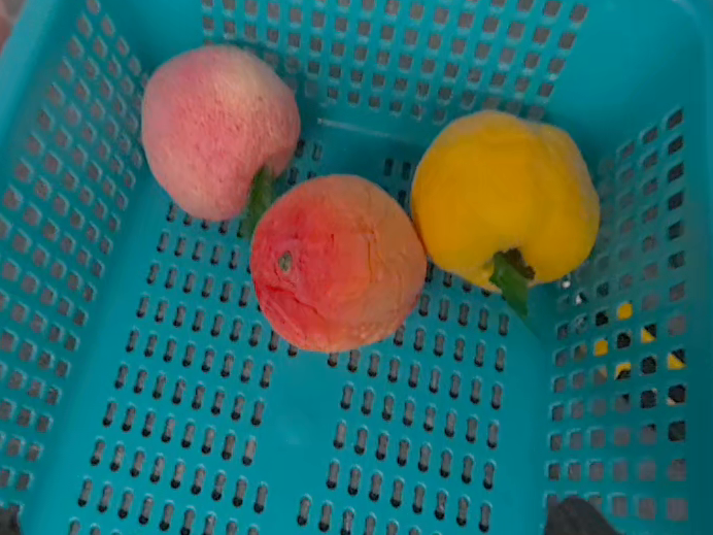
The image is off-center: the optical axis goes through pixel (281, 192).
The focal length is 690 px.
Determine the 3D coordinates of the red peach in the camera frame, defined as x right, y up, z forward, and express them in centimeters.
[2.3, -3.1, 26.2]
